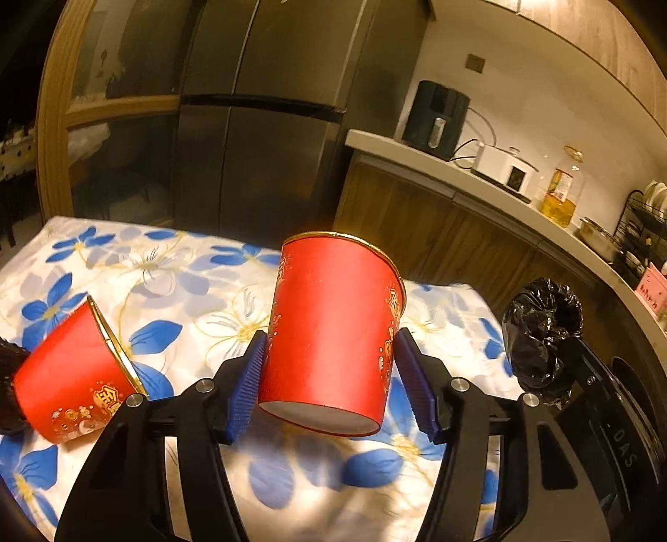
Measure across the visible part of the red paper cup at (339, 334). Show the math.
Physical size ≈ 5.4 cm
Opposite edges: (270, 322), (392, 343)
Size in pixels = √((392 - 270)² + (343 - 322)²) = 124 px
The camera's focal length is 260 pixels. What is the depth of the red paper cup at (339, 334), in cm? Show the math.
Depth = focal length · physical size / size in pixels = 260 · 5.4 / 124 = 11.3 cm
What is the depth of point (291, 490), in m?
0.110
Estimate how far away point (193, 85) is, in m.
0.672
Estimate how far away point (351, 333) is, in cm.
9.8
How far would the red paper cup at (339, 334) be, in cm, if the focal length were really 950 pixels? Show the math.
Depth = focal length · physical size / size in pixels = 950 · 5.4 / 124 = 41.4 cm
